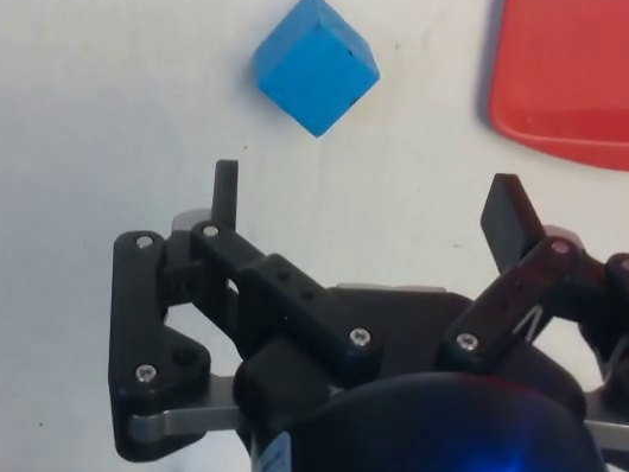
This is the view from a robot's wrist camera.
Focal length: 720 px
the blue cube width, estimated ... 66 mm.
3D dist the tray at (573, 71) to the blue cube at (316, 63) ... 169 mm.
